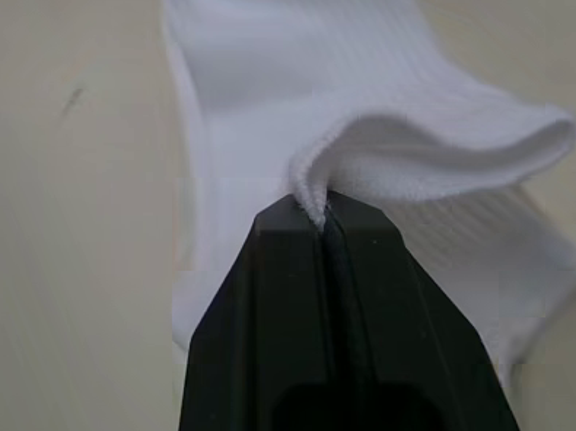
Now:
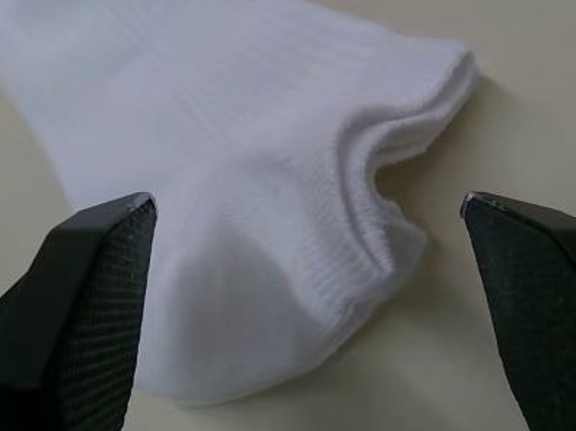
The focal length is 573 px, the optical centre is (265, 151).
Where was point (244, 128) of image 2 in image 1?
hidden
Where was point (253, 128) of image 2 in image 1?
hidden
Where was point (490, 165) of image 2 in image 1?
out of view
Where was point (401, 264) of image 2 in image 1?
out of view
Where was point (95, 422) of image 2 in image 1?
on the gripper
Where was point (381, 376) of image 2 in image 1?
out of view
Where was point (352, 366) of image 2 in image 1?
out of view
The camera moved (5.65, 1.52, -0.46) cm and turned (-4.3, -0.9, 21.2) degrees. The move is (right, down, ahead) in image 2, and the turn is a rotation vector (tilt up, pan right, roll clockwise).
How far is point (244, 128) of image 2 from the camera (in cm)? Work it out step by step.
Same point in image 1: hidden, so can't triangulate
Estimated depth ~ 14.0 cm
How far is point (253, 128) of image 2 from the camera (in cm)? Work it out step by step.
Same point in image 1: hidden, so can't triangulate
Estimated depth ~ 13.8 cm
